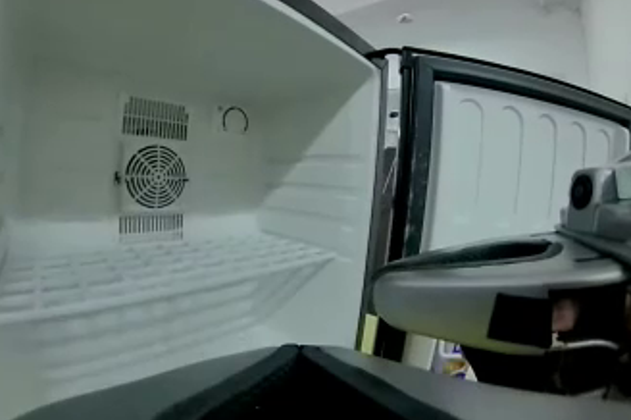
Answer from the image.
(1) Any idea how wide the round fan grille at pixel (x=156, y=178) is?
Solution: 3.0 in.
